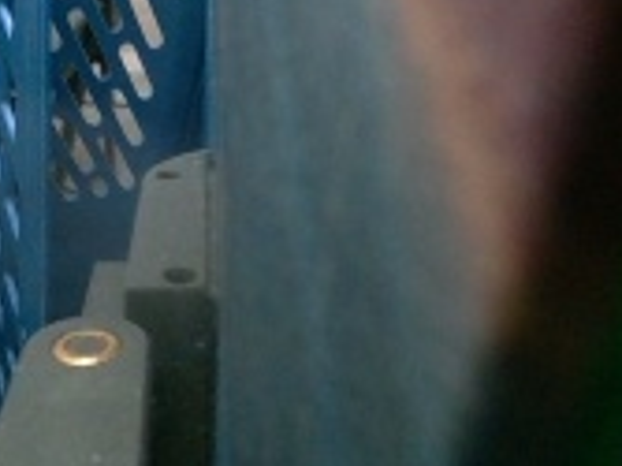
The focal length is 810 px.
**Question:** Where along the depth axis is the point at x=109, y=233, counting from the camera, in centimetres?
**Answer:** 29.0 cm, roughly.

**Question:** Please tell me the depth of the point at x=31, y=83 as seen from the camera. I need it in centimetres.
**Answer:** Estimated at 13.9 cm.

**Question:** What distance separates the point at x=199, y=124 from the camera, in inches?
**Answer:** 10.7 in.

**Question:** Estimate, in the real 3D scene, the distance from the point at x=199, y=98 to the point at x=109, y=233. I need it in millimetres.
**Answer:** Roughly 63 mm in a straight line.

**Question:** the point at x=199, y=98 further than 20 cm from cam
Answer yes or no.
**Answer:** Yes

